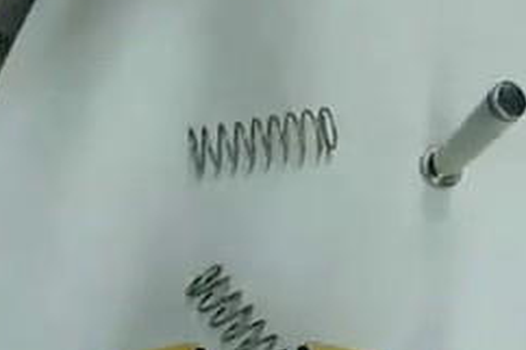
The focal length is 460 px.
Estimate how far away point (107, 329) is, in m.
0.144
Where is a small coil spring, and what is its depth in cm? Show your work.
Position in the image: (292, 135)
Opposite edges: (190, 152), (338, 131)
Size in the image = √((338 − 190)² + (152 − 131)²) = 149 px
True size ≈ 5.5 cm
Depth = focal length × true size ÷ size in the image = 460 × 5.5 ÷ 149 = 17.0 cm
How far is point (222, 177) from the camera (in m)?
0.163
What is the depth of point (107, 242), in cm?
15.6
